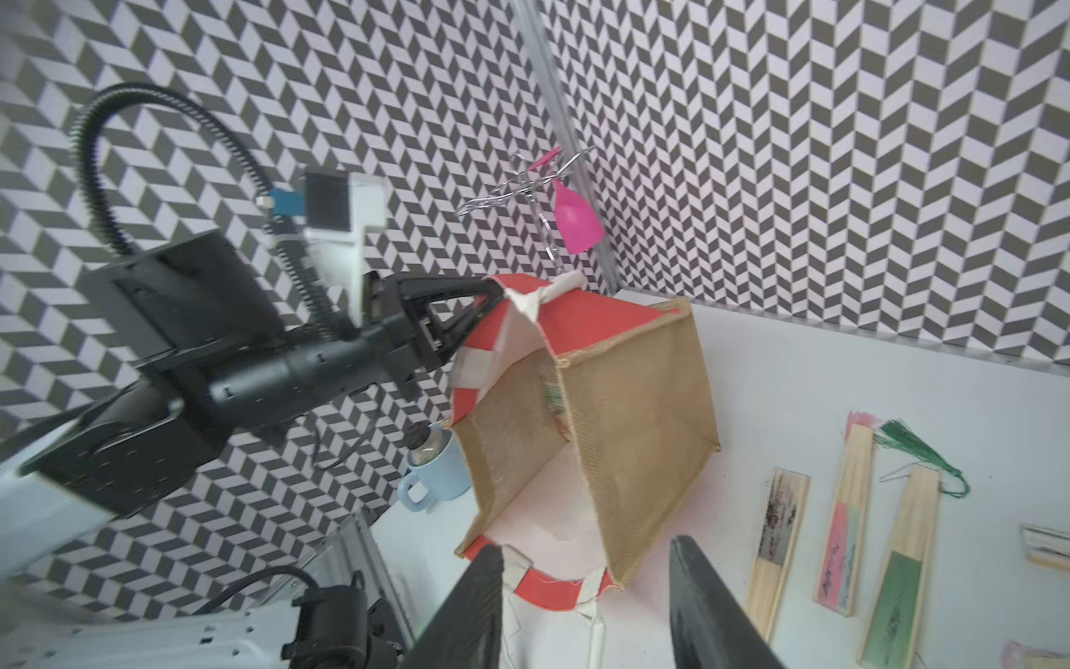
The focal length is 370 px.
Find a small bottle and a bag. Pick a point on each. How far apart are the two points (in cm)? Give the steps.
Small bottle: pixel (425, 442), depth ≈ 59.6 cm
Bag: pixel (622, 352), depth ≈ 30.7 cm
Offset in the image plane ≈ 29.0 cm
Depth offset = 59.6 − 30.7 = 28.9 cm
Total distance = √(offset in the image plane² + depth offset²) = √(29.0² + 28.9²) = 40.9 cm
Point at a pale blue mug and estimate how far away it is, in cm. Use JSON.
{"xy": [443, 475], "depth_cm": 59.2}
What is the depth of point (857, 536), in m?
0.380
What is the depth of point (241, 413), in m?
0.241
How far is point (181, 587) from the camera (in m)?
0.572
